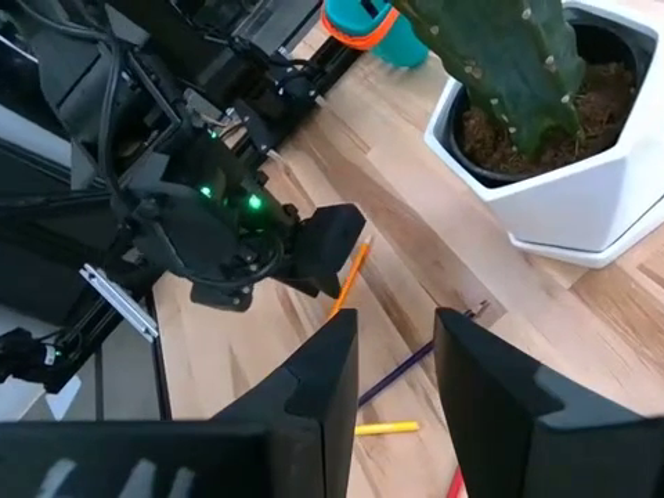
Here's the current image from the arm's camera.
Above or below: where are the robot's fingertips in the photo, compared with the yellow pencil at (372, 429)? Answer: The robot's fingertips appear above the yellow pencil at (372, 429) in the photo.
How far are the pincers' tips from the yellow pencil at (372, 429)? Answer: 31.2 cm from the fingertips.
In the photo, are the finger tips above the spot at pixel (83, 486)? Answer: Yes.
